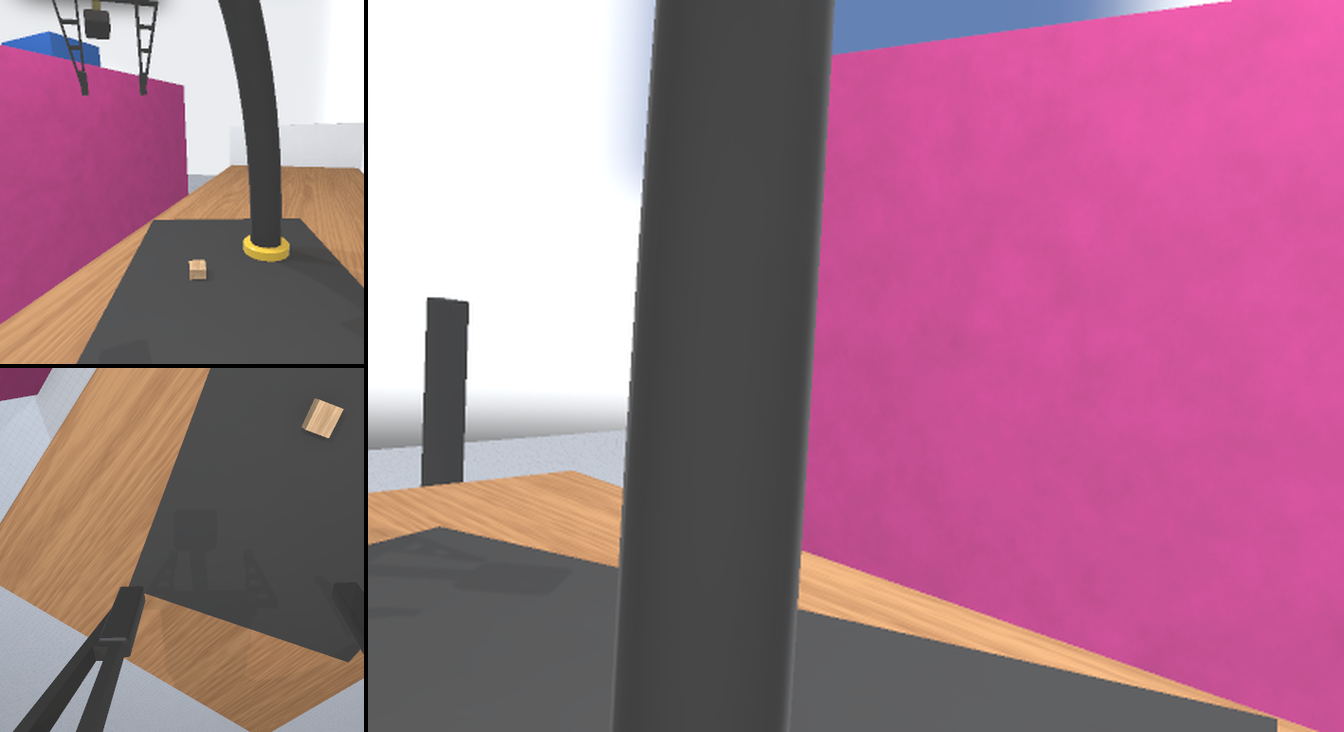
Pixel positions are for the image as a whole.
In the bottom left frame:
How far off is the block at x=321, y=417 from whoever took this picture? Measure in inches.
13.9in.

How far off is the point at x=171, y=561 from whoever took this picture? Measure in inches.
18.9in.

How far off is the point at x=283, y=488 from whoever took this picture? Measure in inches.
16.3in.

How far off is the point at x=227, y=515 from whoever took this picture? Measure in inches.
17.2in.

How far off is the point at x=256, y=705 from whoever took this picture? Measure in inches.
24.7in.

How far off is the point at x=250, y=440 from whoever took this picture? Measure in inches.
15.3in.

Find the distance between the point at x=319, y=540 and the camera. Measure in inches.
17.5in.

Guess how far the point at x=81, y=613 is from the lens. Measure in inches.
21.3in.

